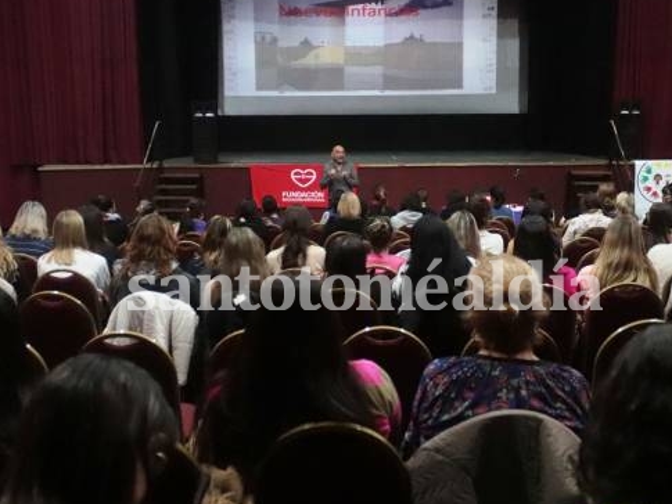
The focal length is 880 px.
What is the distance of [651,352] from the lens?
1.22 m

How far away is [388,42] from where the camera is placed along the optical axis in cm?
1405

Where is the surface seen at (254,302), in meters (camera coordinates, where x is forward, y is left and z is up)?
(2.46, 0.23, -0.14)

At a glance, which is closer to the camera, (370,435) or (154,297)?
(370,435)

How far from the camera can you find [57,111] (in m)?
12.6

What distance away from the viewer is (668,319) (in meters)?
3.76

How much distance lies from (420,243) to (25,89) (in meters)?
9.86

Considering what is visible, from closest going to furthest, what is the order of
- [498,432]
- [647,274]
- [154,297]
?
[498,432] → [154,297] → [647,274]

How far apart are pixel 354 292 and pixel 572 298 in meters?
1.14

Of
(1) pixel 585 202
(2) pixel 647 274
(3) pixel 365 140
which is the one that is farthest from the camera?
(3) pixel 365 140

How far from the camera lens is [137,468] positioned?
1316 mm

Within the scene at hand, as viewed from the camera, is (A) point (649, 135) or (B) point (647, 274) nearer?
(B) point (647, 274)

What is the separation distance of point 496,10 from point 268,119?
14.0ft

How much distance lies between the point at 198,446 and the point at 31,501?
42.0 inches

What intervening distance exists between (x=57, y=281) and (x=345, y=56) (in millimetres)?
10262

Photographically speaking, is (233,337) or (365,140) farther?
(365,140)

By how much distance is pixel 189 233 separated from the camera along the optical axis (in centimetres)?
762

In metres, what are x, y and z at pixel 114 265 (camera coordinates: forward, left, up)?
(5.45, 1.36, -0.08)

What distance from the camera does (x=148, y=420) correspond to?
1.34 m

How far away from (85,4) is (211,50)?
2.58 metres

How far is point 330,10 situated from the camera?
1396 centimetres

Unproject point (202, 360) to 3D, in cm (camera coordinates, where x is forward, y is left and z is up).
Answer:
(383, 58, -47)

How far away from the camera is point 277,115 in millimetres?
14938
